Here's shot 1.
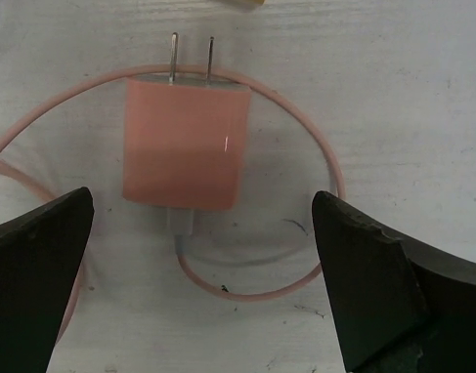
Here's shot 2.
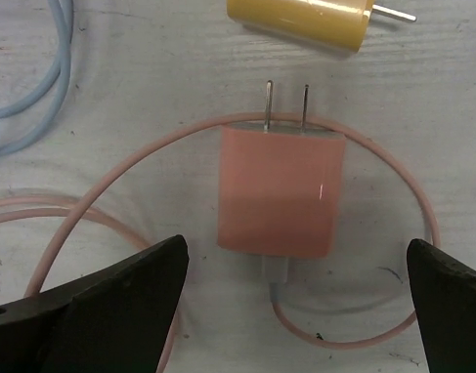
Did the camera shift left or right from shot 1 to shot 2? Left.
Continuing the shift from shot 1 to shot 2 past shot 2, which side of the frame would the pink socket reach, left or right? Right.
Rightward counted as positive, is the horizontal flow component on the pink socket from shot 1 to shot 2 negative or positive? Positive.
